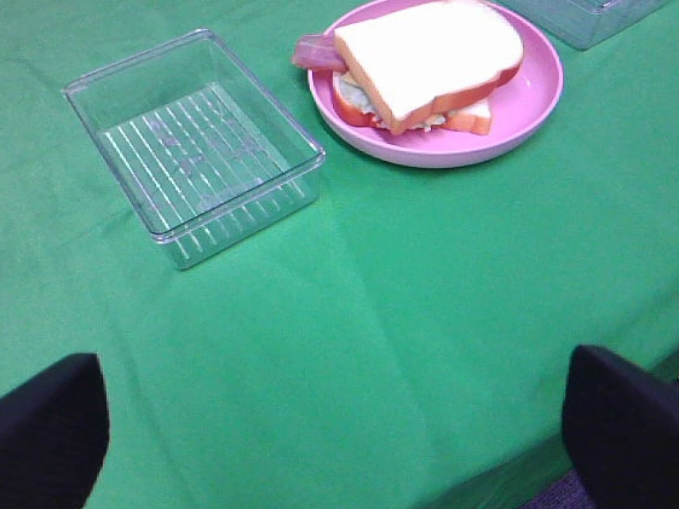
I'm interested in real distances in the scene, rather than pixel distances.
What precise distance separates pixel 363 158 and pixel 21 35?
385 millimetres

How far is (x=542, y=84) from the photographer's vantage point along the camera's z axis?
501mm

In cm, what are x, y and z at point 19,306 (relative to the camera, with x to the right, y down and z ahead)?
(-21.9, 3.6, 41.3)

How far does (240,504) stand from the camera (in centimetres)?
33.5

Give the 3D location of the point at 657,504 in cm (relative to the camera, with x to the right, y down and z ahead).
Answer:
(4.8, 3.8, 9.4)

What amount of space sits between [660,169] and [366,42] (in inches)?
9.88

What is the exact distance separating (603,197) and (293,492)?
30.5cm

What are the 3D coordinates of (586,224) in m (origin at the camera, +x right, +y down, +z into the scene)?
(0.179, -0.022, 0.438)

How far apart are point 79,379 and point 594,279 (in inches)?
14.75

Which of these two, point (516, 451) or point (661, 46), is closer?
point (516, 451)

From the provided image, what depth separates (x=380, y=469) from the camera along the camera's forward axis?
344 mm

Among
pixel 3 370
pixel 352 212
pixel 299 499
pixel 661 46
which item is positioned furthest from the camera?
pixel 661 46

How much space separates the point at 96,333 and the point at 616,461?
1.184 ft

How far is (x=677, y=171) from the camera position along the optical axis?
18.29 inches

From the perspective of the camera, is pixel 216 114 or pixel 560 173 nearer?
pixel 560 173

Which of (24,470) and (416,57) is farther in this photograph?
(416,57)

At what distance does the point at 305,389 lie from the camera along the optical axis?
372 millimetres

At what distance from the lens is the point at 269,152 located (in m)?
0.487

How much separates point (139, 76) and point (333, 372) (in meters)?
0.304

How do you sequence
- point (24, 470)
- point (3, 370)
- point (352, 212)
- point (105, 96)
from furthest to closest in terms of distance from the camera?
point (105, 96) → point (352, 212) → point (3, 370) → point (24, 470)

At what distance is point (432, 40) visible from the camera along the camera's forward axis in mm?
487

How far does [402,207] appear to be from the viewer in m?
0.451

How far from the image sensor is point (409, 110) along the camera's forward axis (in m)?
0.448
